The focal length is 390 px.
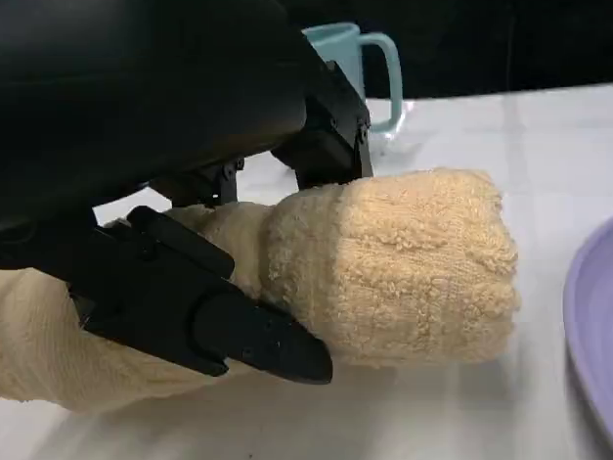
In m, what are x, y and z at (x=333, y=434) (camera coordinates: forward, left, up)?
(0.126, -0.009, -0.067)

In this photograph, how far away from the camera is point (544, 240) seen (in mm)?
179

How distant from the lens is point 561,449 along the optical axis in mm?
107

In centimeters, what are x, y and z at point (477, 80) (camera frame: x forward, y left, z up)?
(53.7, -24.2, 21.2)

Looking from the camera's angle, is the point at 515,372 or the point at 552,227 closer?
the point at 515,372

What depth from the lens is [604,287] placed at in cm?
14.2

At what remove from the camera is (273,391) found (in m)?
0.145

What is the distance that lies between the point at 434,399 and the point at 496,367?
0.025 meters

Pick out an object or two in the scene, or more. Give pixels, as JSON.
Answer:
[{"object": "towel", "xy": [385, 267]}]

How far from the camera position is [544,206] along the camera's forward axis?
20.1 cm

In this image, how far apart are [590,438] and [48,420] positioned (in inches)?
7.57

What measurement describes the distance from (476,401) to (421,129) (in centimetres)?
24.6

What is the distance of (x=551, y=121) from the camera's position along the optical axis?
0.929ft

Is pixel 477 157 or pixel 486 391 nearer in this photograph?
pixel 486 391

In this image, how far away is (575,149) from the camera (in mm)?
243

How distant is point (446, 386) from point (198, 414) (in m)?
0.090

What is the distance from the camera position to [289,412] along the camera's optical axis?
13.6cm

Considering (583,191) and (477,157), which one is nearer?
(583,191)
